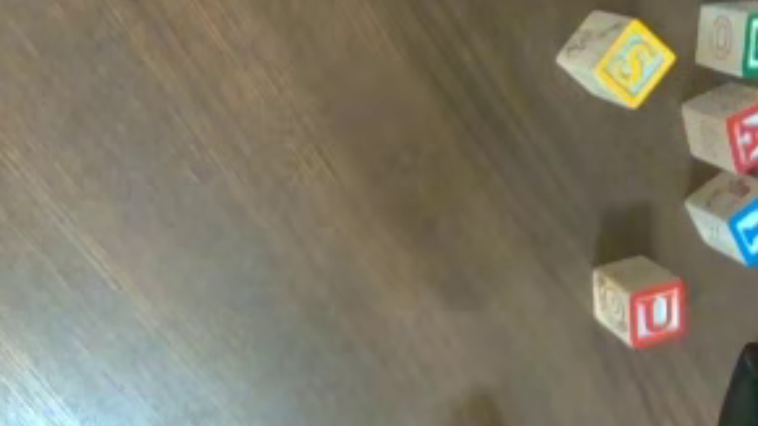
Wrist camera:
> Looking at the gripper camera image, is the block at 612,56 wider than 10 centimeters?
No
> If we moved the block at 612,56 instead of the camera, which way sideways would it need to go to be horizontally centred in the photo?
Left
